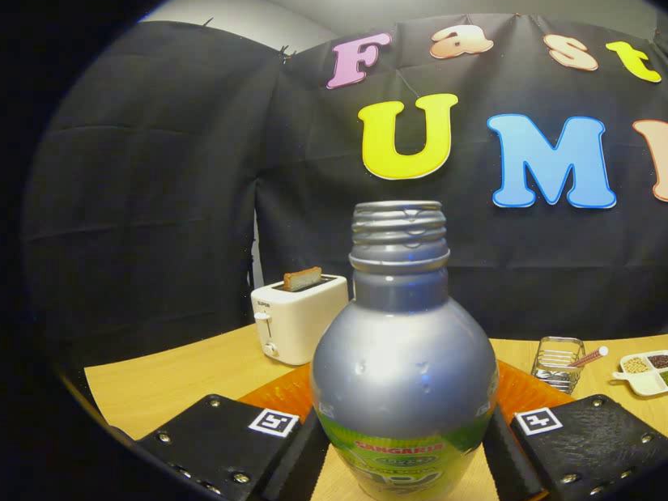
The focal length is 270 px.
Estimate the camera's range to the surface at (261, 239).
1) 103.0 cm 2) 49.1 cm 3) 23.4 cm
1) 103.0 cm
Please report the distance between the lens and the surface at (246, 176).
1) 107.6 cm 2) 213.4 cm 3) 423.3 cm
1) 107.6 cm
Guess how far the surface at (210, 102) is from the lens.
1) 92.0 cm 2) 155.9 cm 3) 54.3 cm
1) 92.0 cm
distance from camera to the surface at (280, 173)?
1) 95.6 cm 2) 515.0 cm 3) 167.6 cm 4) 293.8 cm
1) 95.6 cm
